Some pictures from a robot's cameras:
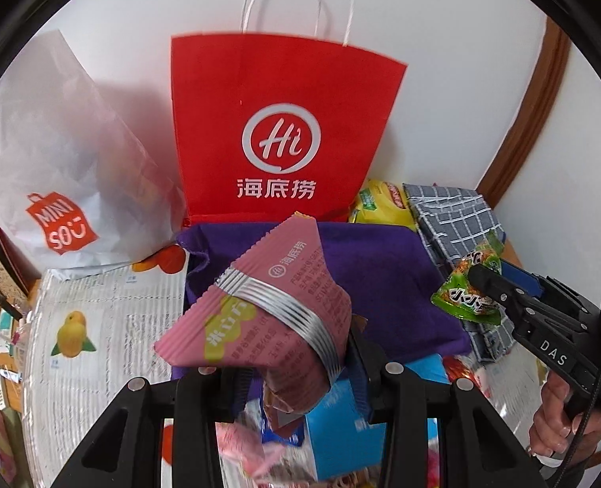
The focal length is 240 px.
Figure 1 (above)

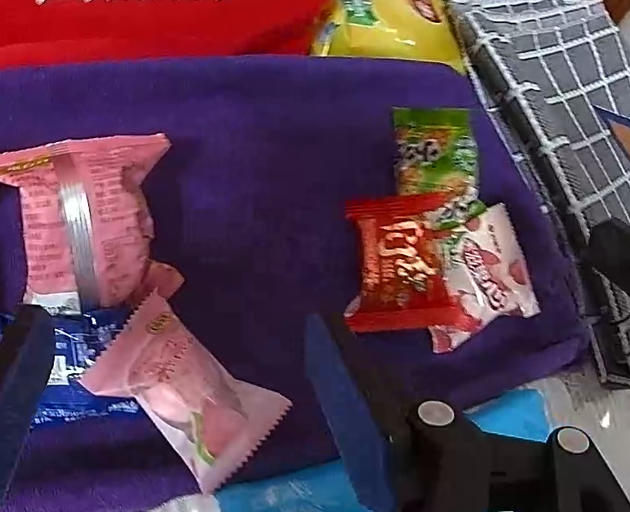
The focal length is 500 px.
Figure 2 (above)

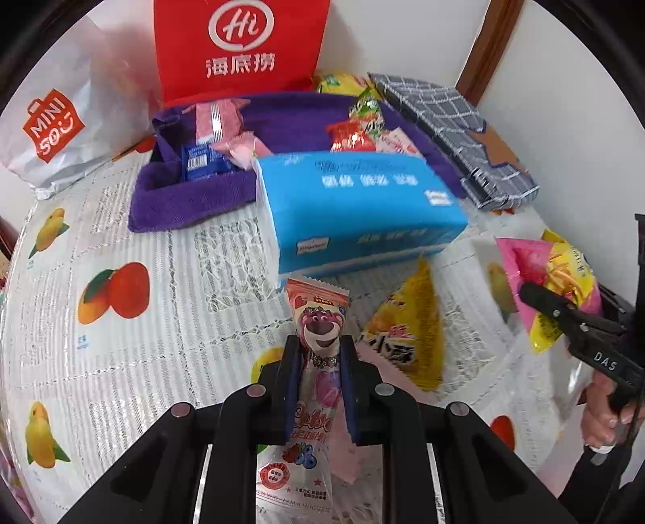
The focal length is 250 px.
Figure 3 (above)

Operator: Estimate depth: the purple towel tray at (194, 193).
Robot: In this image, the depth of the purple towel tray at (194, 193) is roughly 6.8 inches.
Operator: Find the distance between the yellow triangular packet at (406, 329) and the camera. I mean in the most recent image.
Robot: Measured from the camera, the yellow triangular packet at (406, 329) is 5.4 inches away.
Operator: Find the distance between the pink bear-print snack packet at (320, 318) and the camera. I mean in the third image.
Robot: The photo places the pink bear-print snack packet at (320, 318) at a depth of 4.6 inches.
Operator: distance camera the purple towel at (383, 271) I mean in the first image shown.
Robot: In camera coordinates, the purple towel at (383, 271) has a depth of 13.3 inches.
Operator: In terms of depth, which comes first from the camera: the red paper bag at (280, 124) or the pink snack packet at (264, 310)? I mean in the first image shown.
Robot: From the camera's viewpoint, the closer of the red paper bag at (280, 124) and the pink snack packet at (264, 310) is the pink snack packet.
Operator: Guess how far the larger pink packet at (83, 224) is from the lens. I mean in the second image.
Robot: The camera is separated from the larger pink packet at (83, 224) by 6.6 inches.
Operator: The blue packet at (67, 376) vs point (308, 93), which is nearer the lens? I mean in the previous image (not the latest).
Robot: Looking at the blue packet at (67, 376) and point (308, 93), what sits nearer the lens is the blue packet at (67, 376).
